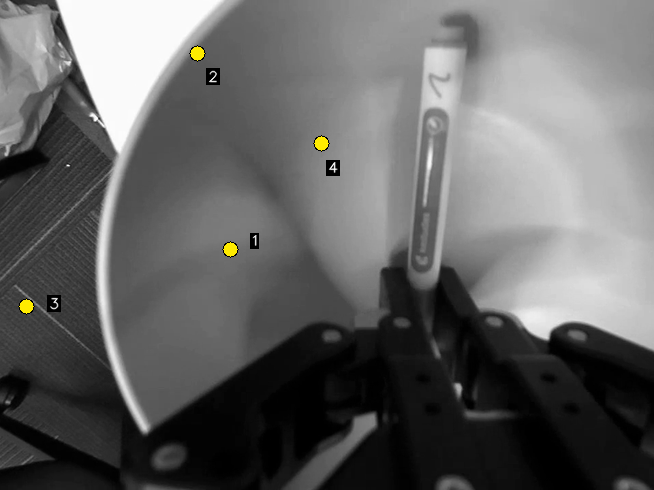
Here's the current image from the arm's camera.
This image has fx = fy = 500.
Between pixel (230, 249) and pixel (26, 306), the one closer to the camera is pixel (230, 249).
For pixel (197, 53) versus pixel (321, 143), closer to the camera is pixel (197, 53).
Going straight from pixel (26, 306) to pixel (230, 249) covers forty-two inches.
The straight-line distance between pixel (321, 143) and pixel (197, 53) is two inches.
